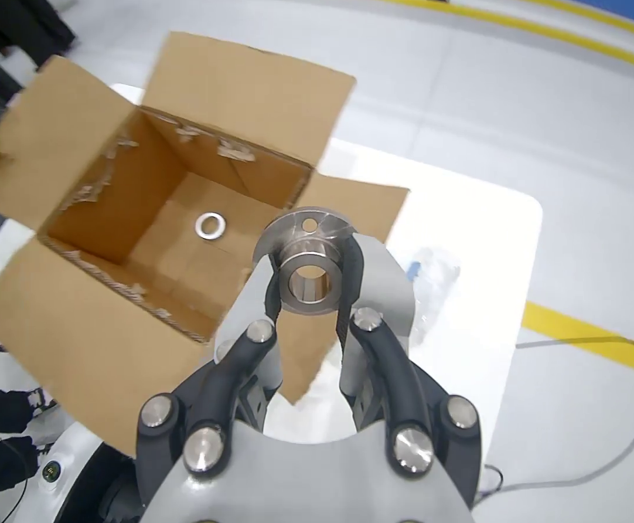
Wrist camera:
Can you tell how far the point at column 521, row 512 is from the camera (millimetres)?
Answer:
770 mm
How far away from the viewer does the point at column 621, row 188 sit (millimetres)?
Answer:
1027 mm
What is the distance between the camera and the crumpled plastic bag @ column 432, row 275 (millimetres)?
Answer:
390 mm
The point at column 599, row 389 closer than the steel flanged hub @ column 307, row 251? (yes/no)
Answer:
No
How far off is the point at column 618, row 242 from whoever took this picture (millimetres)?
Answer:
960 mm
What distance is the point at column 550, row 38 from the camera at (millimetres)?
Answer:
1343 mm
